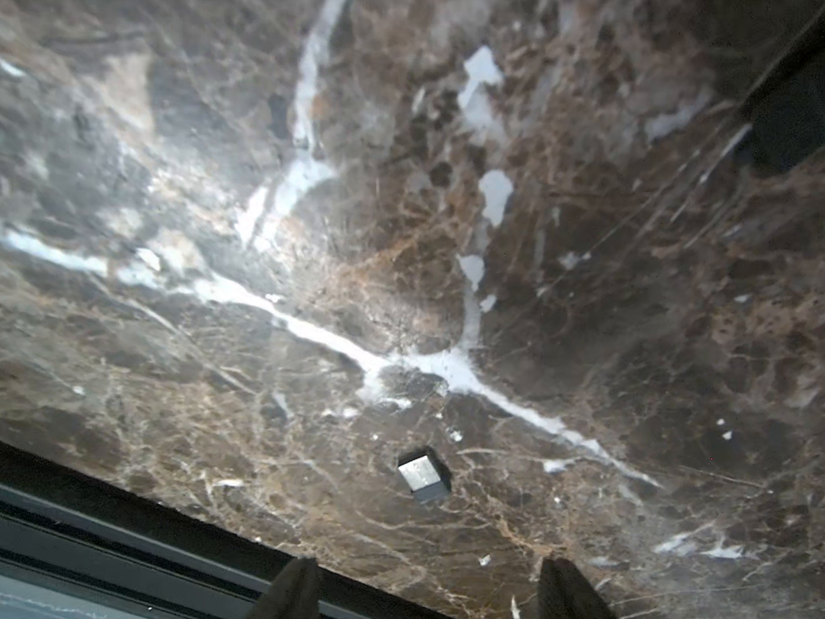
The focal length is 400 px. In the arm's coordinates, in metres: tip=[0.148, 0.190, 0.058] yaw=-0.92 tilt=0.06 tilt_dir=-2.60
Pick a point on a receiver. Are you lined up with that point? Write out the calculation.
Receiver: at (422, 474)
Where the gripper would land: (428, 422)
Error right in the image ~ -0.003 m
Error up in the image ~ -0.018 m
Image right, in the arm's axes = (cos(yaw), sin(yaw)) = (cos(-0.92), sin(-0.92)) = (0.606, -0.796)
Image up, in the arm's axes = (-sin(yaw), cos(yaw)) = (0.796, 0.606)
Move = error right * image right + error up * image up = -0.003 * (0.606, -0.796) + (-0.018) * (0.796, 0.606) = (-0.016, -0.009) m
New position = tip + move = (0.148, 0.190) + (-0.016, -0.009) = (0.132, 0.181) m
Distance to move = sqrt((-0.016)**2 + (-0.009)**2) = 0.018 m
Lined up (within 0.02 m)? 0.018 < 0.02, so yes
